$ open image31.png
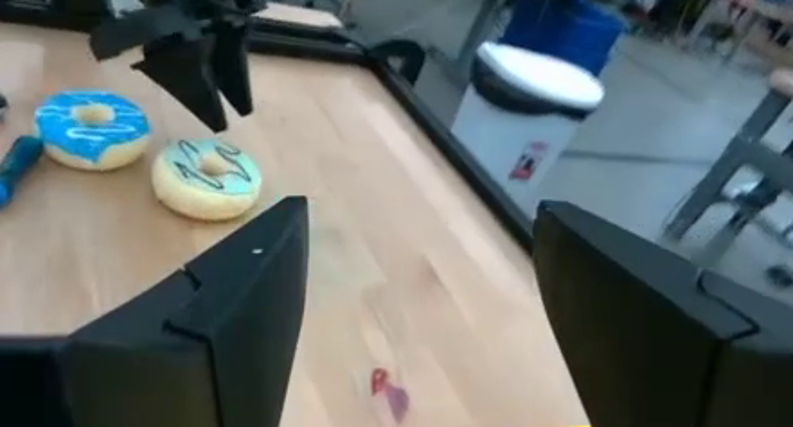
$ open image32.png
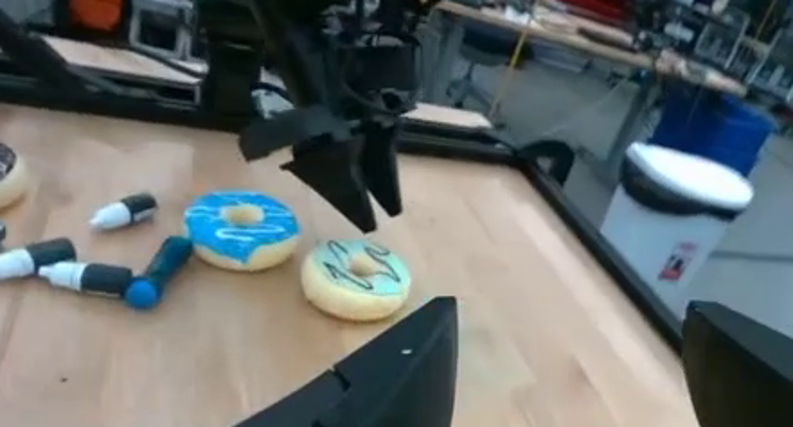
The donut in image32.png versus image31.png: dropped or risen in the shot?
dropped
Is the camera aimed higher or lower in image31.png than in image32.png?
lower
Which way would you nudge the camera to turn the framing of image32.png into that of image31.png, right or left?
right
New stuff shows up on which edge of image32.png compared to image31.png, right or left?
left
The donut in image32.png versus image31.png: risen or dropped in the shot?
dropped
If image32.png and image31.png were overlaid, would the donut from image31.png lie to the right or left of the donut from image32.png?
left
